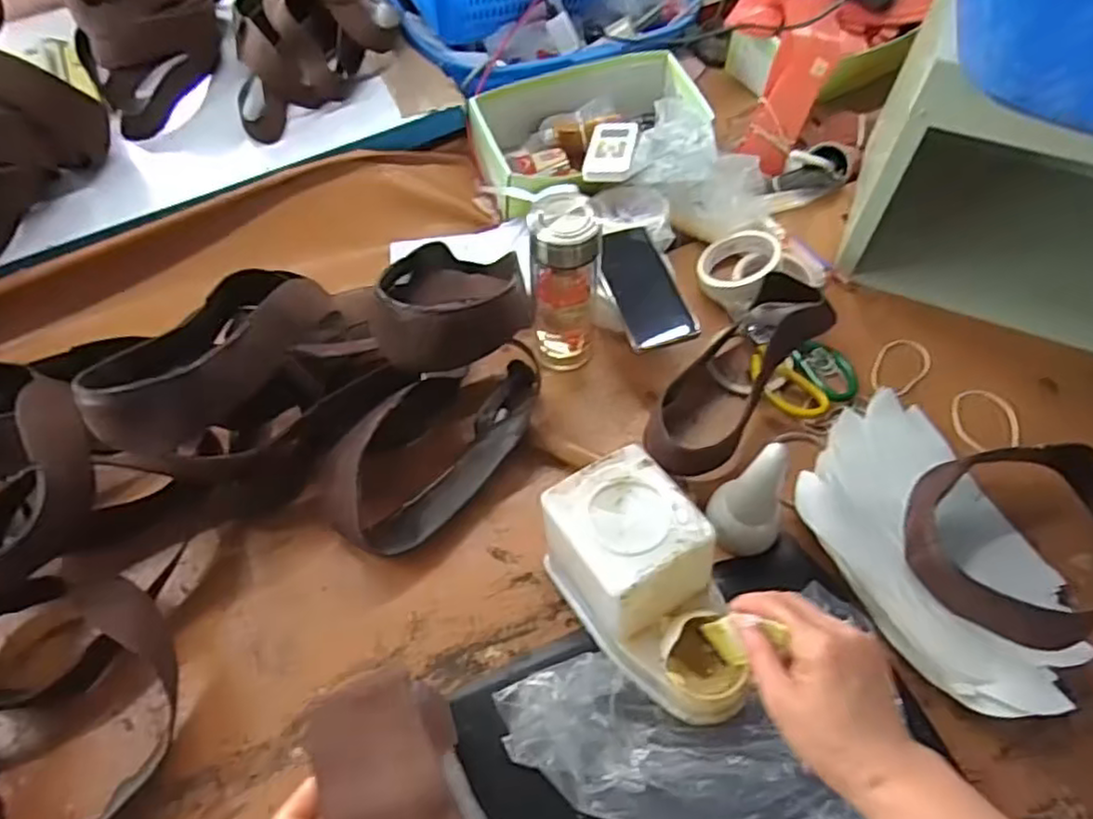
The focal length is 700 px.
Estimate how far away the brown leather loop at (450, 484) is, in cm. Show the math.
Opposite edges: (339, 532), (522, 360)
Real span ≈ 24.9 cm
Span in pixels = √((522 - 339)² + (532 - 360)²) = 251 px
Depth = focal length × real span / span in pixels = 700 × 24.9 / 251 = 69.4 cm
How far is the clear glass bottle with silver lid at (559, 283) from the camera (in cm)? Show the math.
Opposite edges: (561, 196), (574, 370)
Real span ≈ 17.9 cm
Span in pixels = √((574 - 561)² + (370 - 196)²) = 174 px
Depth = focal length × real span / span in pixels = 700 × 17.9 / 174 = 72.0 cm
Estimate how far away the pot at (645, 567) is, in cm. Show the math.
Opposite edges: (573, 473), (742, 707)
Real span ≈ 24.6 cm
Span in pixels = √((742 - 573)² + (707 - 473)²) = 289 px
Depth = focal length × real span / span in pixels = 700 × 24.6 / 289 = 59.6 cm
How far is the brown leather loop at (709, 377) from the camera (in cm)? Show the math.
Opposite edges: (807, 284), (663, 469)
Real span ≈ 24.7 cm
Span in pixels = √((807 - 663)² + (469 - 284)²) = 234 px
Depth = focal length × real span / span in pixels = 700 × 24.7 / 234 = 73.9 cm
